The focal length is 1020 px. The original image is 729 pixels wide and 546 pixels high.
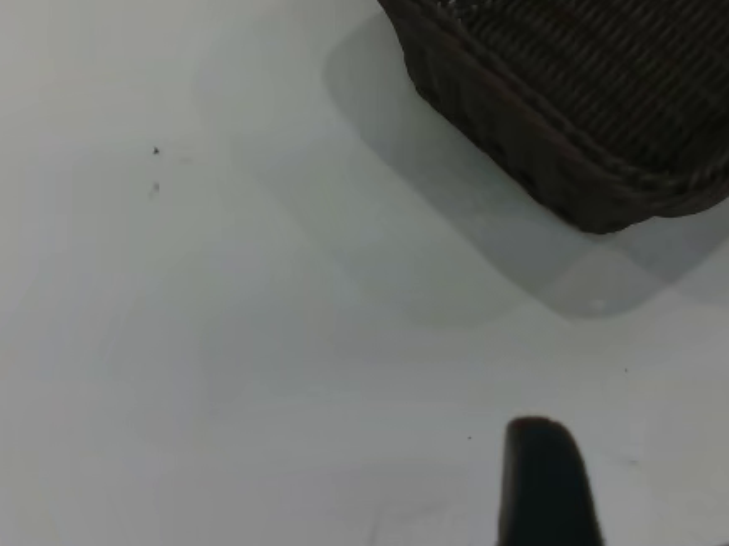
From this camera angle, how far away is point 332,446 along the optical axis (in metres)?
0.430

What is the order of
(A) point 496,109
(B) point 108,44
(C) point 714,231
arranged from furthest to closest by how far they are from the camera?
(B) point 108,44
(C) point 714,231
(A) point 496,109

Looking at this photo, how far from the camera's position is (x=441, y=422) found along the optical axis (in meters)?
0.434

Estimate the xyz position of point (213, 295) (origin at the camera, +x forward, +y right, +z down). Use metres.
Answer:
(0.463, -0.068, 0.010)

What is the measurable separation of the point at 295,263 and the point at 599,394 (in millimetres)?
146

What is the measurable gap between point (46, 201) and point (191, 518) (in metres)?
0.170

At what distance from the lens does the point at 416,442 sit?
430 millimetres

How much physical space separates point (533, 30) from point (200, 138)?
17.6 cm

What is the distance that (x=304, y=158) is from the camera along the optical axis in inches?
19.58

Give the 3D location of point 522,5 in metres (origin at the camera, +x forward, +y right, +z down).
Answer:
(0.522, 0.080, -0.136)

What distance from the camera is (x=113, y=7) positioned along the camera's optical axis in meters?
0.543

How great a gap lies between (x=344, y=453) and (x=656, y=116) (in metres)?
0.223

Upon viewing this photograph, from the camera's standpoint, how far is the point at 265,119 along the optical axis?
1.668ft

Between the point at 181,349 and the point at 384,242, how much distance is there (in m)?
0.104

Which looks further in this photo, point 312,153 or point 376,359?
point 312,153

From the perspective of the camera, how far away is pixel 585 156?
381 millimetres

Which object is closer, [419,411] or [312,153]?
[419,411]

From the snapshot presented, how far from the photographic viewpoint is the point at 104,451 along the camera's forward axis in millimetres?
431

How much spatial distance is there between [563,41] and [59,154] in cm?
25.5

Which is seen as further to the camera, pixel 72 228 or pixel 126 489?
pixel 72 228

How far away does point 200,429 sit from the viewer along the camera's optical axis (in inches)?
17.11

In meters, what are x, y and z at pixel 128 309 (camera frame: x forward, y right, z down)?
(0.461, -0.106, 0.016)

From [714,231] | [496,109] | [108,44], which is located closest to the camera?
[496,109]
